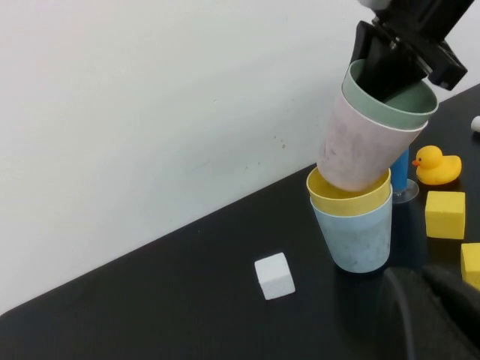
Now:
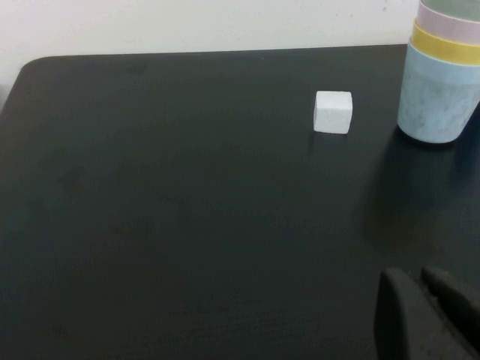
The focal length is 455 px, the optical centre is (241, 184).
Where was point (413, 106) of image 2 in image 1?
[340, 251]
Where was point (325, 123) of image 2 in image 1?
[273, 290]
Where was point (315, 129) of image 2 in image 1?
[266, 298]
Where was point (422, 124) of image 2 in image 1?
[355, 262]
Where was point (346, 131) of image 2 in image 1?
[293, 290]
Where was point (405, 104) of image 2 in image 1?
[333, 249]
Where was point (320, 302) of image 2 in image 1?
out of view
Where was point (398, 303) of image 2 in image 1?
on the gripper
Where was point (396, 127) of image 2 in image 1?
[334, 265]
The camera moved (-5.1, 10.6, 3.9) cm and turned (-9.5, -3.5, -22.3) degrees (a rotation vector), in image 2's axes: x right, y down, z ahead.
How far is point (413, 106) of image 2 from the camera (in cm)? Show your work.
Match in image 1: (340, 251)
Lens distortion: small
Without the rotation = (340, 251) rotated by (9.5, 3.5, 22.3) degrees = (348, 215)
Disparity in y = 215 − 106 = 109 px
Pixels from centre = 215 − 184 = 31 px
Depth = (focal length × move down − pixels from centre × move ahead) / disparity = (455 × 10.6 − 31 × 3.9) / 109 = (4823 − 120.9) / 109 = 4702.1 / 109 = 43.1 cm
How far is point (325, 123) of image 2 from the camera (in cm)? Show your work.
Match in image 1: (273, 290)
Lens distortion: small
Without the rotation = (273, 290) rotated by (9.5, 3.5, 22.3) degrees = (272, 224)
Disparity in y = 224 − 123 = 101 px
Pixels from centre = 224 − 184 = 40 px
Depth = (focal length × move down − pixels from centre × move ahead) / disparity = (455 × 10.6 − 40 × 3.9) / 101 = (4823 − 156) / 101 = 4667 / 101 = 46.2 cm
